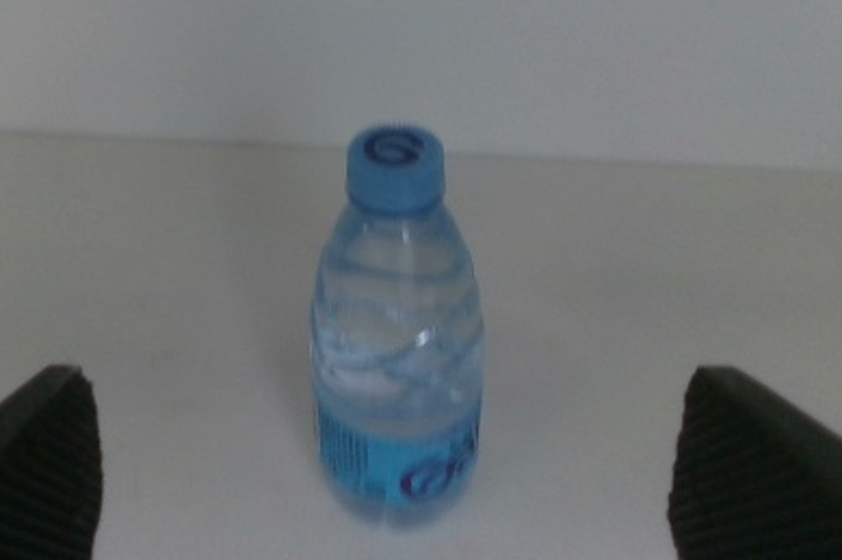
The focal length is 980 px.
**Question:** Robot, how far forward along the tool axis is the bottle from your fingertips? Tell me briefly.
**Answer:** About 0.186 m.

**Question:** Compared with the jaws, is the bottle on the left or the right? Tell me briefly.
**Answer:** Right, no doubt.

